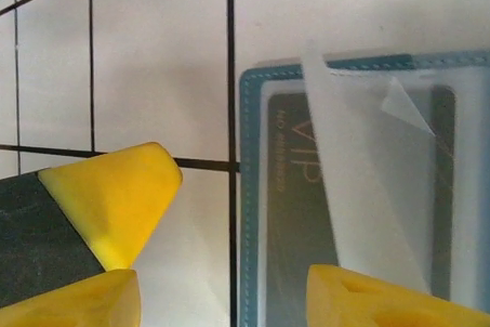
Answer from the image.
gripper close to the dark card at pixel (293, 194): should it move right or left to back off?
=> left
If the fingertips moved straight toward the teal card holder at pixel (251, 226) and could travel 3.9 centimetres, would they fall short of it?
=> yes
